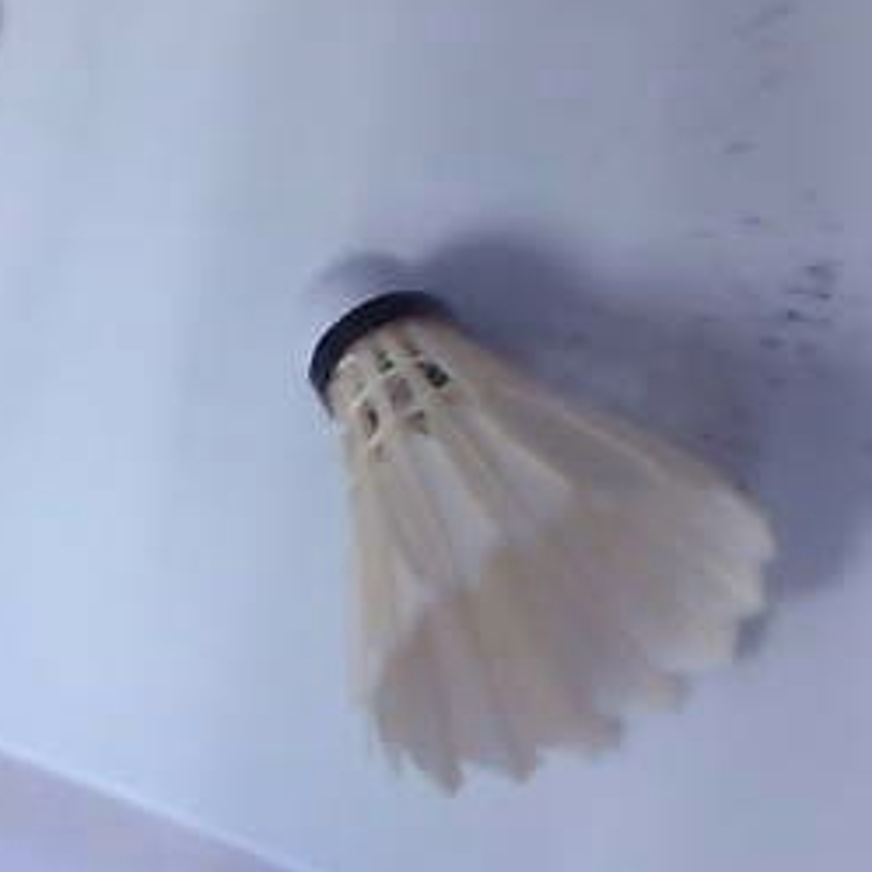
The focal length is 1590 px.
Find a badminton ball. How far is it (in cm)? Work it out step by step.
Position in the image: (555, 569)
Edges: (379, 737), (580, 409)
Size in pixels = √((580 - 379)² + (737 - 409)²) = 385 px
Actual size ≈ 6.5 cm
Depth = focal length · actual size / size in pixels = 1590 · 6.5 / 385 = 26.8 cm
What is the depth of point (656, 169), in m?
0.27
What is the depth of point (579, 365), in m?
0.27
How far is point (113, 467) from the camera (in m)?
0.31
